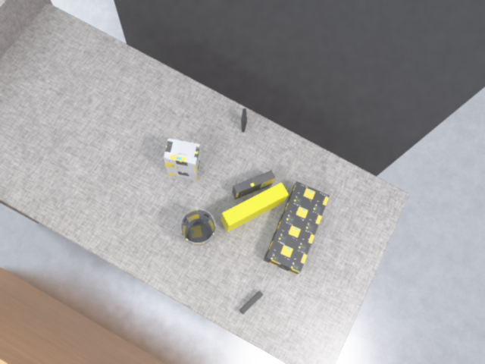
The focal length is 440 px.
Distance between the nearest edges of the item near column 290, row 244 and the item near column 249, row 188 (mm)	52
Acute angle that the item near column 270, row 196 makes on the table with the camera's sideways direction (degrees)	29
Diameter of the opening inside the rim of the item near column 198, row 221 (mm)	75
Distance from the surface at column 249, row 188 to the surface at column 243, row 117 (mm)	185
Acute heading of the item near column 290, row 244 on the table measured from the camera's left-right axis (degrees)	67
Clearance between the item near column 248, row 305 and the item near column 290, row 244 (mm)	73
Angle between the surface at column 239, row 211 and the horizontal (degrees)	0
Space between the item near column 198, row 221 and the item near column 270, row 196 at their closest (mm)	26
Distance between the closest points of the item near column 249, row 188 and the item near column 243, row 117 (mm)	140
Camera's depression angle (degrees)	73
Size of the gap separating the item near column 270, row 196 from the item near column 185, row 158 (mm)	121
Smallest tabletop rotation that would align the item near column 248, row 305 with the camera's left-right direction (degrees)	43
